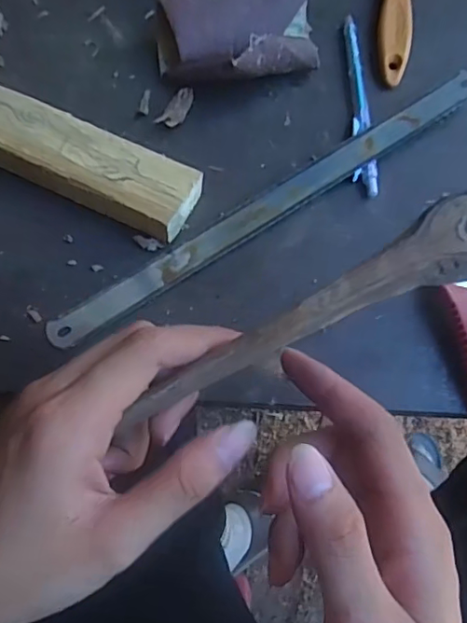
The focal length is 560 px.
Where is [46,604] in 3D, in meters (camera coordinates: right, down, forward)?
(-0.071, 0.111, 0.198)

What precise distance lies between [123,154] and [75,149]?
0.091 ft

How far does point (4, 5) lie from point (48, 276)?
0.704 feet

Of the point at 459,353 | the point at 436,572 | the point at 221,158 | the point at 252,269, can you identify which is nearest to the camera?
the point at 436,572

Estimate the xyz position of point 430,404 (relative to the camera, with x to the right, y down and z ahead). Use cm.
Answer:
(10.8, 5.2, 30.1)

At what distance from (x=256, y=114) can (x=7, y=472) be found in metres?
0.28

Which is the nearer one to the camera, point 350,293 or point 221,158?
point 350,293

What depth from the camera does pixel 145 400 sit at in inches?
8.62

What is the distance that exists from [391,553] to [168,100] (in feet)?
1.01

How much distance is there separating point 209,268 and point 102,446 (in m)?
0.15

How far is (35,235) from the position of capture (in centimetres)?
33.2

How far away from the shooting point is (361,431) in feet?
0.72

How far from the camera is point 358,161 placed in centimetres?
35.5

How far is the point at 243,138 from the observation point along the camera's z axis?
37.0 centimetres

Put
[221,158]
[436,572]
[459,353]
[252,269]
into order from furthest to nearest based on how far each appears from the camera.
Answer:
[221,158] > [252,269] > [459,353] > [436,572]

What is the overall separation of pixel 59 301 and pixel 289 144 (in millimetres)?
175

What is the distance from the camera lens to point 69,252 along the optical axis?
1.076ft

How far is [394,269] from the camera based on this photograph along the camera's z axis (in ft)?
0.68

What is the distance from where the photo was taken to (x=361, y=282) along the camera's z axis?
0.21 m

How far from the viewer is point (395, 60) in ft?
1.28

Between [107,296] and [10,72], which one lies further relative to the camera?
[10,72]

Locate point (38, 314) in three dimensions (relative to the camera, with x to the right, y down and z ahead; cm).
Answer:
(-10.8, 0.3, 31.0)

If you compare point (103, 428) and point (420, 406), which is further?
point (420, 406)
